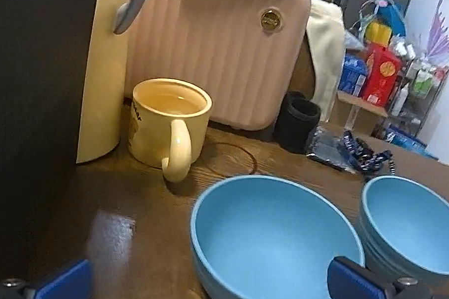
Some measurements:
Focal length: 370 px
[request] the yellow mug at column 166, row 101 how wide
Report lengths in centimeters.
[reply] Close to 9.2 cm.
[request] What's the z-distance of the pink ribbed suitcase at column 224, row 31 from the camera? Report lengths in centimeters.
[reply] Looks like 46.1 cm.
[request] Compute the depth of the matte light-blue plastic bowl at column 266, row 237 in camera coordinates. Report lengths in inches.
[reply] I'd say 14.3 in.
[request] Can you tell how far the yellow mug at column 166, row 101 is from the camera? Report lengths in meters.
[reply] The camera is 0.478 m from the yellow mug at column 166, row 101.
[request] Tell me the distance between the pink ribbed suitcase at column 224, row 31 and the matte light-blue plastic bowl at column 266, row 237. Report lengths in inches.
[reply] 10.6 in or so.
